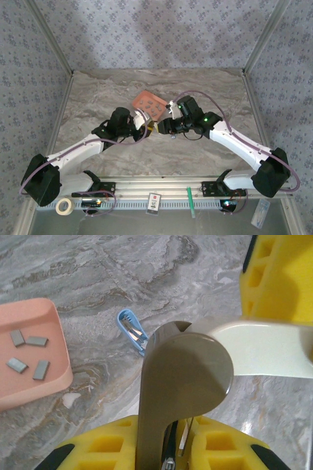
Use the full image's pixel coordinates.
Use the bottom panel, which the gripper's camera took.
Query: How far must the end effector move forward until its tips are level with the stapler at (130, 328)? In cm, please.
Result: around 18.8 cm
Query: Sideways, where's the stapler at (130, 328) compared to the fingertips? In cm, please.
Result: 4.3 cm to the left
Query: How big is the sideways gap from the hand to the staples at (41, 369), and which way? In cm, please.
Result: 15.5 cm to the left
